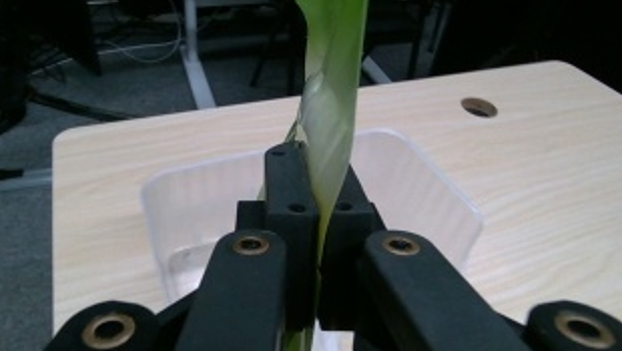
Give the depth of the point at (464,203) relative to the camera. (in inches) Digits only.
Answer: 14
the camera and the point at (223,53) less than 30 in apart?
Answer: No.
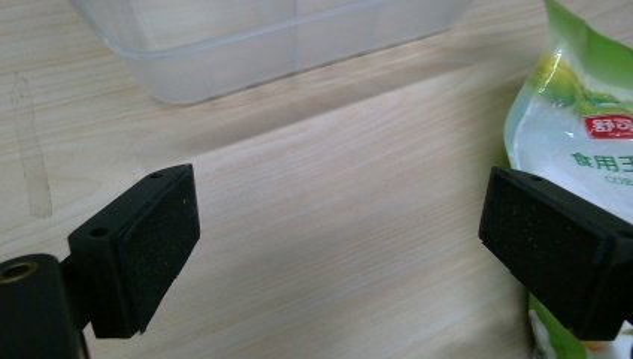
Give the depth of the point at (220,238) relative to the camera. (in inches) Digits only.
Answer: 6
the camera and the point at (557,220) less than 4.2 in apart?
Answer: Yes.
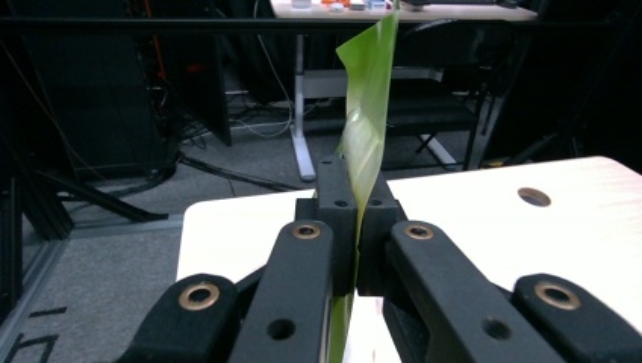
Give the depth of the point at (344,206) relative to the camera. (in inches) Digits only.
Answer: 3
the camera and the point at (137,247) less than 20 in apart?
Answer: No.
